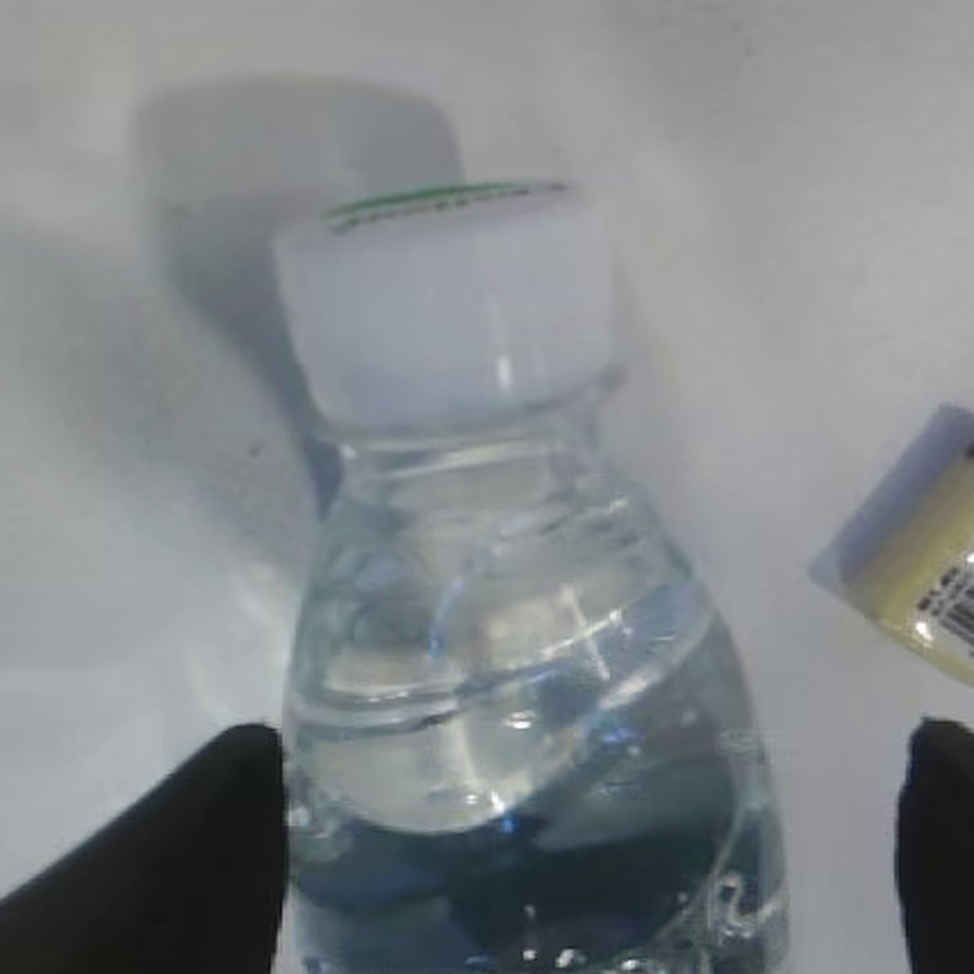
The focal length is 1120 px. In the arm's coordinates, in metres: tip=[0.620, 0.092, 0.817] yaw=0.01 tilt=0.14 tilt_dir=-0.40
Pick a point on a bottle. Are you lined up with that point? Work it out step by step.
Bottle: at (540, 886)
Spot straight below the gripper: (596, 803)
Offset right in the image ≈ -0.007 m
Offset up in the image ≈ -0.004 m
Image right, in the arm's axes = (cos(yaw), sin(yaw)) = (cos(0.01), sin(0.01)) = (1.000, 0.010)
Image up, in the arm's axes = (-sin(yaw), cos(yaw)) = (-0.010, 1.000)
Move = offset right × image right + offset up × image up = -0.007 × (1.000, 0.010) + (-0.004) × (-0.010, 1.000) = (-0.007, -0.004) m
New position = tip + move = (0.620, 0.092) + (-0.007, -0.004) = (0.613, 0.088) m
Distance to move = √((-0.007)² + (-0.004)²) = 0.008 m
Lined up (within 0.02 m)? 0.008 < 0.02, so yes
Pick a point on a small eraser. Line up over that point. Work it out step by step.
Small eraser: at (966, 574)
Spot straight below the gripper: (596, 803)
Offset right in the image ≈ 0.055 m
Offset up in the image ≈ 0.007 m
Image right, in the arm's axes = (cos(yaw), sin(yaw)) = (cos(0.01), sin(0.01)) = (1.000, 0.010)
Image up, in the arm's axes = (-sin(yaw), cos(yaw)) = (-0.010, 1.000)
Move = offset right × image right + offset up × image up = 0.055 × (1.000, 0.010) + 0.007 × (-0.010, 1.000) = (0.055, 0.008) m
New position = tip + move = (0.620, 0.092) + (0.055, 0.008) = (0.675, 0.100) m
Distance to move = √(0.055² + 0.008²) = 0.056 m
Lined up to begin with (within 0.02 m)? 0.056 ≥ 0.02, so no
